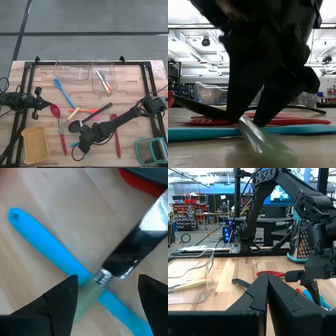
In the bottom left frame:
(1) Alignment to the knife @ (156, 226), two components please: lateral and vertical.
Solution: right 0.023 m, then up 0.040 m
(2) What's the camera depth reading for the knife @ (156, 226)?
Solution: roughly 0.090 m
